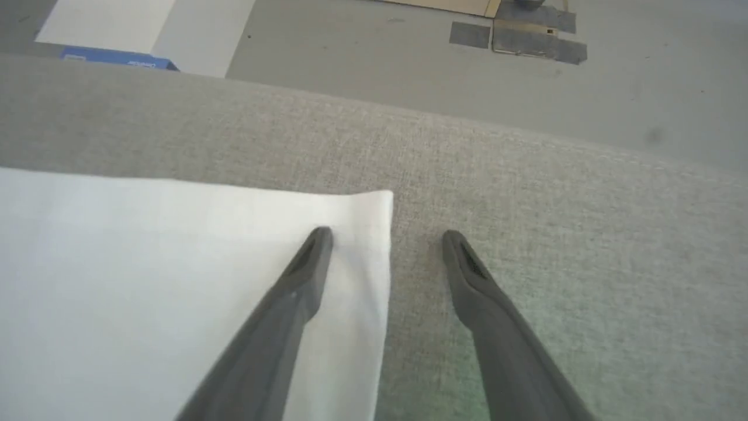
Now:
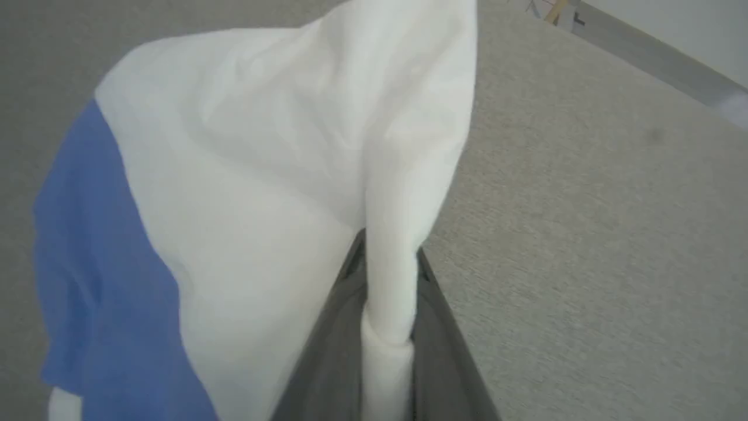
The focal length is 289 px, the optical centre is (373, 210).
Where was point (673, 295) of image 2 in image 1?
out of view
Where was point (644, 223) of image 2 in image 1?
out of view
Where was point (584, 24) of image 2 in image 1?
out of view
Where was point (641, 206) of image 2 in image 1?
out of view
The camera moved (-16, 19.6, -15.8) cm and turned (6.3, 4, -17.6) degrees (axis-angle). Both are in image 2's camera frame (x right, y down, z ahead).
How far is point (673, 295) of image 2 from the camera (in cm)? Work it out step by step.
Match in image 1: out of view, so can't triangulate
Depth by eye ≈ 17.5 cm
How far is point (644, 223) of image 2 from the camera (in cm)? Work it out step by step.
Match in image 1: out of view, so can't triangulate
Depth by eye ≈ 18.9 cm
